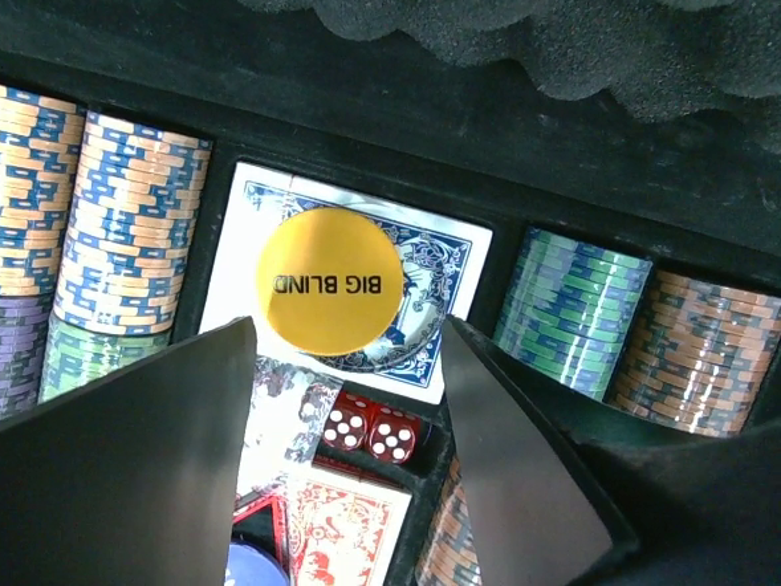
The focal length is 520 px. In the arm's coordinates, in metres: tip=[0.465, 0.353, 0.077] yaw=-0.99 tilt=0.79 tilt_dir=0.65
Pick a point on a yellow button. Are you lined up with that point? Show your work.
Yellow button: pixel (328, 271)
Where the gripper would land if lowered straight down: (351, 318)
Offset right in the picture ≈ -0.008 m
Offset up in the picture ≈ 0.016 m
Picture right, in the arm's axes = (cos(yaw), sin(yaw)) = (cos(-0.99), sin(-0.99)) = (0.549, -0.836)
Picture up, in the arm's axes = (-sin(yaw), cos(yaw)) = (0.836, 0.549)
Move = offset right × picture right + offset up × picture up = -0.008 × (0.549, -0.836) + 0.016 × (0.836, 0.549) = (0.009, 0.015) m
Goal = tip + move = (0.465, 0.353) + (0.009, 0.015) = (0.474, 0.368) m
Length of the move = √(0.009² + 0.015²) = 0.017 m
Lined up (within 0.02 m)? 0.017 < 0.02, so yes
